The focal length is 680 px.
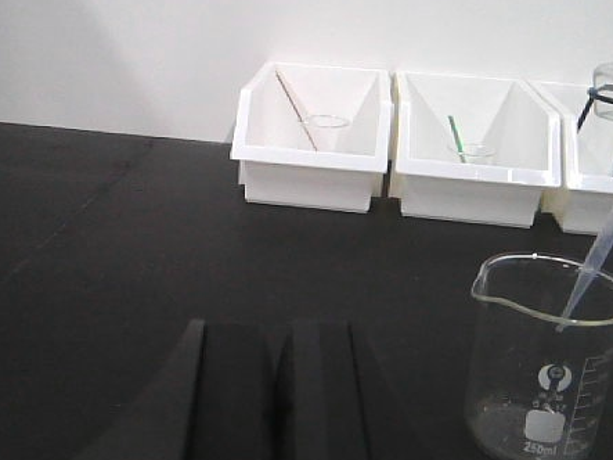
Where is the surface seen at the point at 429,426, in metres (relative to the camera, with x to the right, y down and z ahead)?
(0.071, 0.113, 0.406)

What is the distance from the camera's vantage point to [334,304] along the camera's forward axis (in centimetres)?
52.8

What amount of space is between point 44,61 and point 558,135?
62.9 centimetres

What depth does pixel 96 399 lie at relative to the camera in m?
0.408

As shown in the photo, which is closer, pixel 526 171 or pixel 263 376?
pixel 263 376

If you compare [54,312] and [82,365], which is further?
[54,312]

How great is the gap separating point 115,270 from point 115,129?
398 mm

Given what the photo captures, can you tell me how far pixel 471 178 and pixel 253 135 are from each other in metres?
0.220

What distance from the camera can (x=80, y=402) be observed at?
40.6 centimetres

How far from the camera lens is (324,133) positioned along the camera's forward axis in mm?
795

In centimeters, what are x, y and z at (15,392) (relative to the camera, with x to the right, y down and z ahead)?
(-17.3, 9.7, 41.1)

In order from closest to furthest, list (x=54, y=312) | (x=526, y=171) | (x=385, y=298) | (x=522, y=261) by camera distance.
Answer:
1. (x=522, y=261)
2. (x=54, y=312)
3. (x=385, y=298)
4. (x=526, y=171)

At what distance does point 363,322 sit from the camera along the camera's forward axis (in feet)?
1.662

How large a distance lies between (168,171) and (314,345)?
70.4cm

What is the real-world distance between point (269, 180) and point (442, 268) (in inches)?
7.79

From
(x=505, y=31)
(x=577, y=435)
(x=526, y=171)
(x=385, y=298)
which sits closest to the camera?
(x=577, y=435)

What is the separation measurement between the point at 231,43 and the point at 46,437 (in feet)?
1.925

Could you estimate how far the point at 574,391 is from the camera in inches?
13.83

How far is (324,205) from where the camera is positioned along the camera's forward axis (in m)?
0.702

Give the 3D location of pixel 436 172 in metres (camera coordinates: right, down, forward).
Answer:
(0.126, -0.056, 0.664)

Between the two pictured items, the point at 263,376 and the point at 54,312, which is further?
the point at 54,312

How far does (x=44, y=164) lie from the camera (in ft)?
2.559

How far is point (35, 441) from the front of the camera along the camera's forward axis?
37.4 centimetres
